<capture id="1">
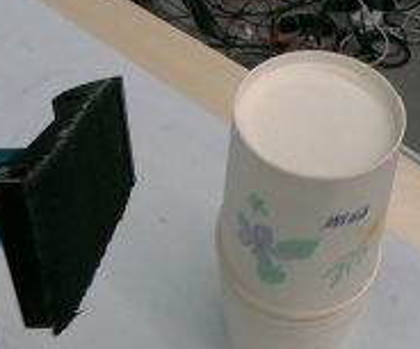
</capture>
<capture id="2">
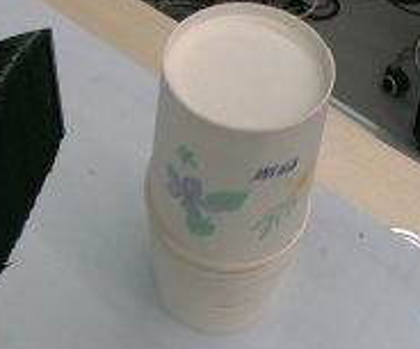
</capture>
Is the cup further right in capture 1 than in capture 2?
yes
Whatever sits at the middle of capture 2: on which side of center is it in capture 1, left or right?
right
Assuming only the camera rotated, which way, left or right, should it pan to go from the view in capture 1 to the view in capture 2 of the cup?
right
